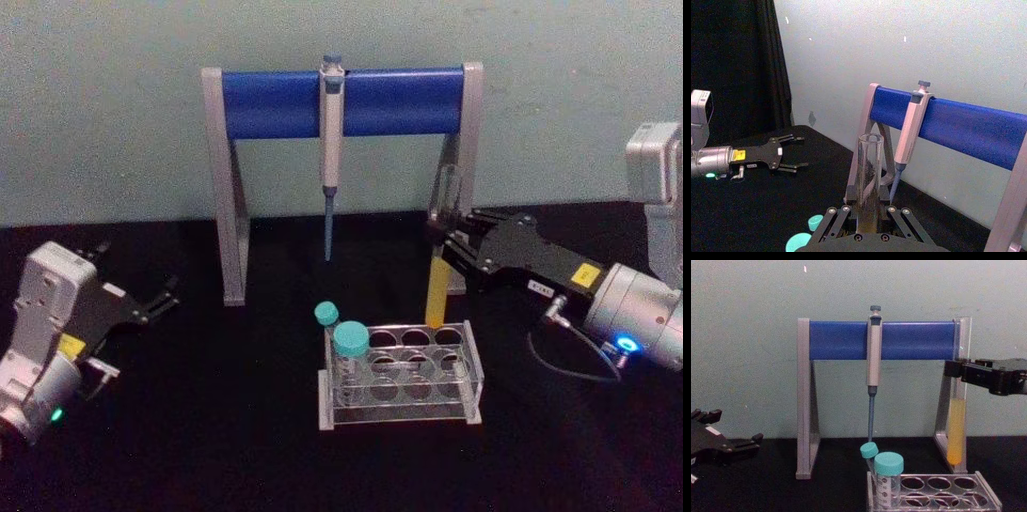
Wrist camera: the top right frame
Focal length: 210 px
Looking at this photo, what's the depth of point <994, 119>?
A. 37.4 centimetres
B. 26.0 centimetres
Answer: B
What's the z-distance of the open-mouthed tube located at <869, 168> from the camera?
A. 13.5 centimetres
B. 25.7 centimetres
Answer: A
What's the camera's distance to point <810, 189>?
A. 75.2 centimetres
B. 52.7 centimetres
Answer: B
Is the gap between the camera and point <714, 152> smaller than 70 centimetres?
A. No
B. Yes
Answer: B
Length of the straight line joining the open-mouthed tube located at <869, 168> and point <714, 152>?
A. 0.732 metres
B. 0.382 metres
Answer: B
